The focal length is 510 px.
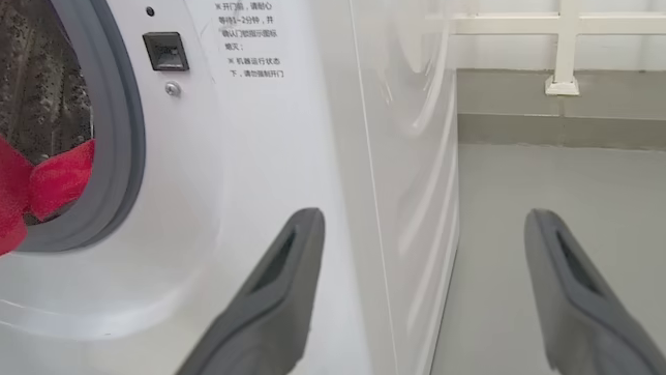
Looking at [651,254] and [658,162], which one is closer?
[651,254]

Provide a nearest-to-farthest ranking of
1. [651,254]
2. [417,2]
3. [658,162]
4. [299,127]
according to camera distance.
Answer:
[299,127] → [417,2] → [651,254] → [658,162]

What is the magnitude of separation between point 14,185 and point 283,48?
0.887 feet

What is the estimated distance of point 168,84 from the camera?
0.28 metres

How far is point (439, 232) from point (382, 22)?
0.984 ft

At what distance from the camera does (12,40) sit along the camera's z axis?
1.906 ft

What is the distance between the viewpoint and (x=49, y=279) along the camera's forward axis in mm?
431

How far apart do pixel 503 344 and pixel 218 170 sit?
42.9cm

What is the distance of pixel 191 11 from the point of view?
0.755 feet

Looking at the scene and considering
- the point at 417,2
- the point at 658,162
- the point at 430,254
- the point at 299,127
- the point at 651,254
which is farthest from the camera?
the point at 658,162

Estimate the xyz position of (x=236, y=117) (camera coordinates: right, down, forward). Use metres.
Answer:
(-0.047, -0.035, 0.256)

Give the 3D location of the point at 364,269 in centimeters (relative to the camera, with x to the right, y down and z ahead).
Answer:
(1.9, 4.8, 30.5)

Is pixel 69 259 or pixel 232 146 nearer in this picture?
pixel 232 146

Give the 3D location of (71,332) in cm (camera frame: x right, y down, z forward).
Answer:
(-20.2, 11.2, 43.5)

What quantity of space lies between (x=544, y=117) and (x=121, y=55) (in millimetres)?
770

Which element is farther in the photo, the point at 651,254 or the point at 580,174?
the point at 580,174

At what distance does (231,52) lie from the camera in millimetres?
236

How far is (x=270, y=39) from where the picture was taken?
225 mm

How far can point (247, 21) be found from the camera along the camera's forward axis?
0.22 m

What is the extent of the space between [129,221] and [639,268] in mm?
611

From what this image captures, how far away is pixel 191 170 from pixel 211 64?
0.09m

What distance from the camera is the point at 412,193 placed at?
1.311 feet

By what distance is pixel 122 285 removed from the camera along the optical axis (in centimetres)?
40.2
